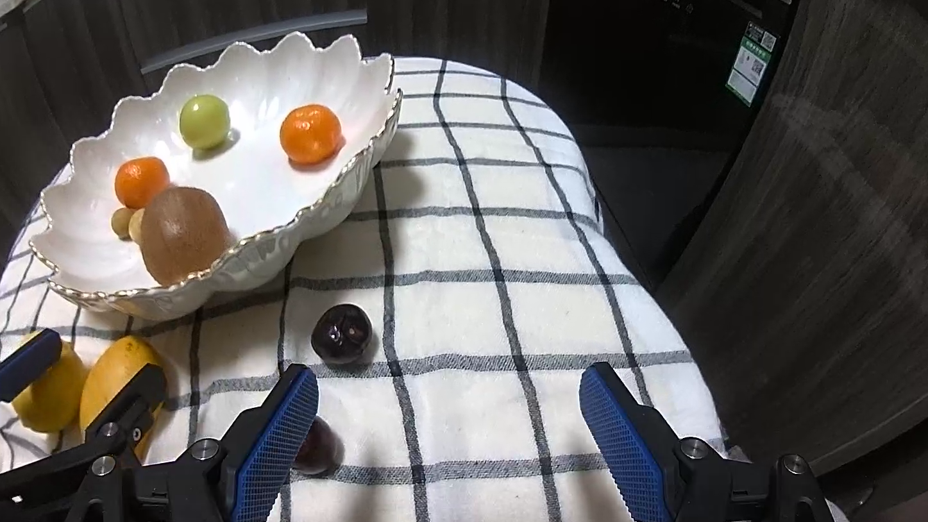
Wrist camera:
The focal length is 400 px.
1. Which half of the frame is the better place to drop a tool that must not touch the brown kiwi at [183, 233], left or right?
right
2. If a text caption were centered exactly between the dark fruit at [340, 337] and the brown kiwi, on which side of the caption would the dark fruit at [340, 337] be: right or left?
right
3. Of two statements, 'the white scalloped bowl at [272, 204] is left of the centre' and 'the white scalloped bowl at [272, 204] is right of the centre', which is false, the second or the first?
the second
4. If the box drawn around the dark fruit at [340, 337] is expanded until it covers the yellow fruit at [119, 363] too, which vertical edge of the box stays where it was, the right or left one?
right
5. Which side edge of the frame is the white scalloped bowl at [272, 204] farthest from: right or left?
right
